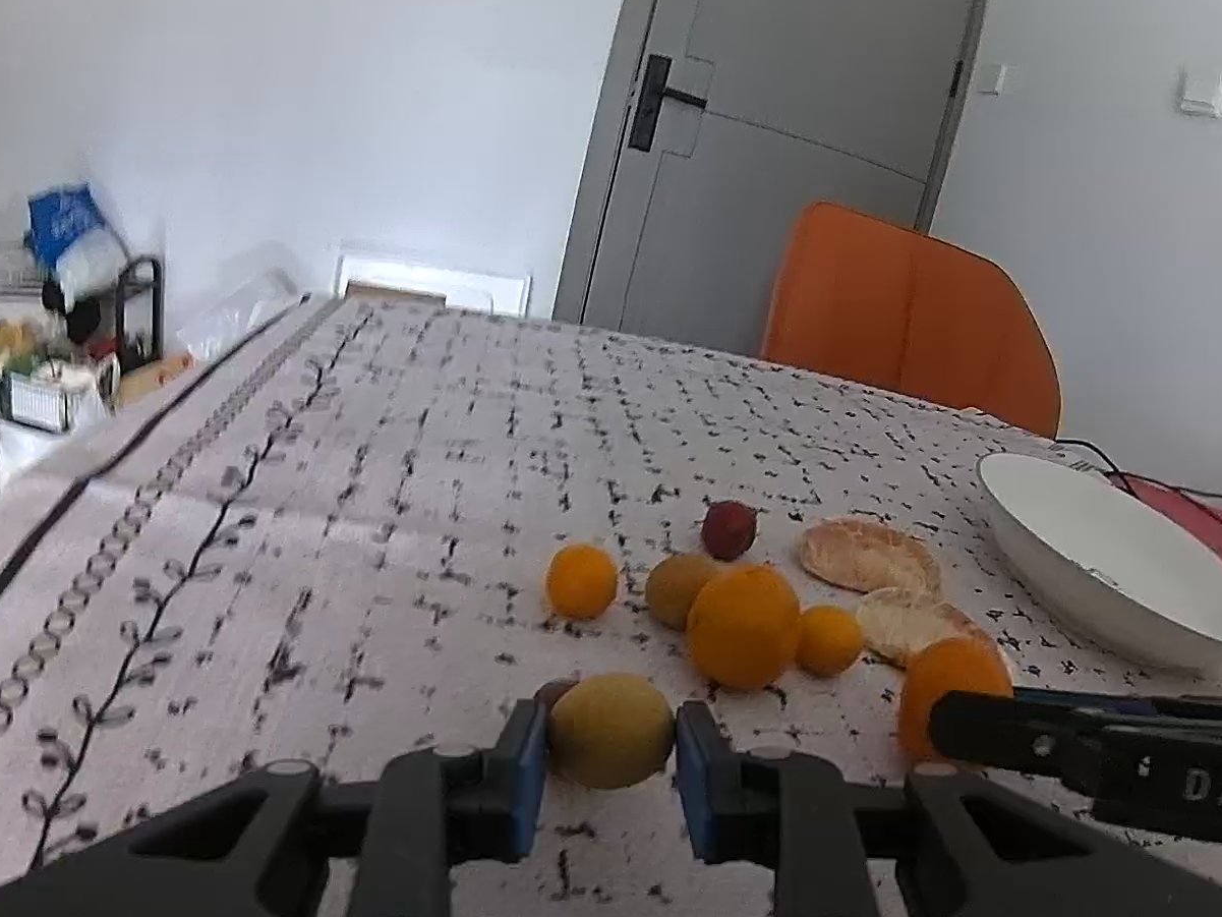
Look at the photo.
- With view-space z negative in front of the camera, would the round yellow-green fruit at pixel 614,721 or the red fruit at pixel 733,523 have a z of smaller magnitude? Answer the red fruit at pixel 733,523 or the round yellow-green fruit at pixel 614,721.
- the round yellow-green fruit
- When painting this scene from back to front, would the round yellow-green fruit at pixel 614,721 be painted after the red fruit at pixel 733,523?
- yes
